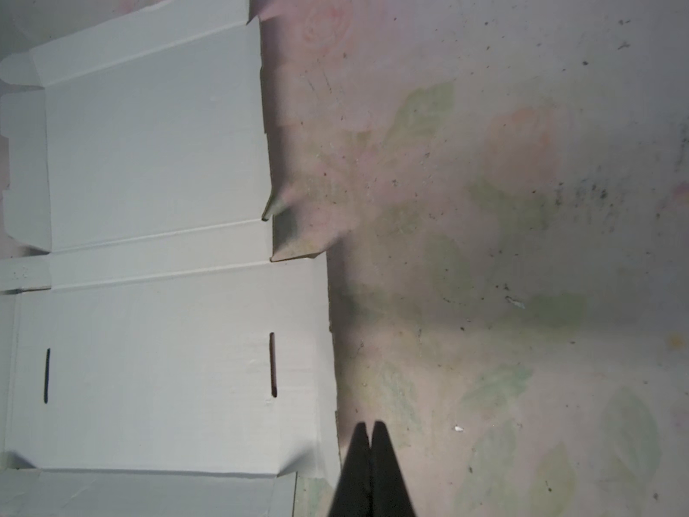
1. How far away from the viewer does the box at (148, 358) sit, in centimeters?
23.0 centimeters
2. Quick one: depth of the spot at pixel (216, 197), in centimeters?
22.1 centimeters
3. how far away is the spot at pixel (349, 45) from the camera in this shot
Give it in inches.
7.9 inches
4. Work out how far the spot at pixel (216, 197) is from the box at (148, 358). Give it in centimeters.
12.5 centimeters
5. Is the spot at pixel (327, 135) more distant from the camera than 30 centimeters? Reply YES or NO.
NO
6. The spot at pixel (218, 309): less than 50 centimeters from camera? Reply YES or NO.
YES
